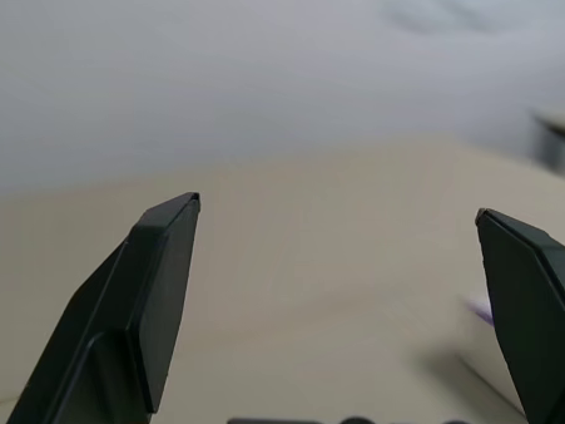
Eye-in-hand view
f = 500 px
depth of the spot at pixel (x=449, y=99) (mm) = 1222
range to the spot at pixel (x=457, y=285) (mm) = 526
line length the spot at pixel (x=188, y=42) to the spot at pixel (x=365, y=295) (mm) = 633
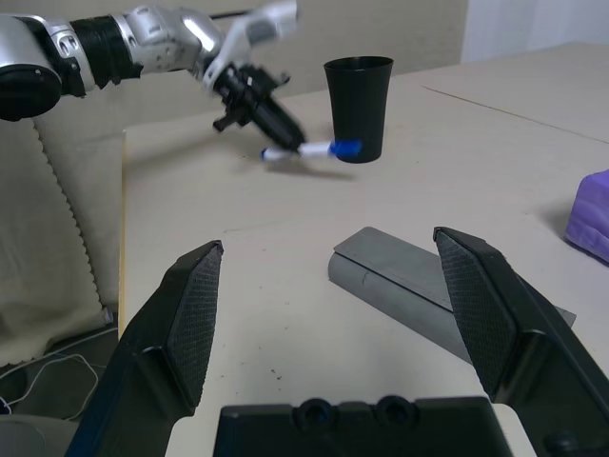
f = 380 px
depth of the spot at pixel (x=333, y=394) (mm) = 228
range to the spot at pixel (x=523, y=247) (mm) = 323
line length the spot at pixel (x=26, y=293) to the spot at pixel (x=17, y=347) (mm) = 186
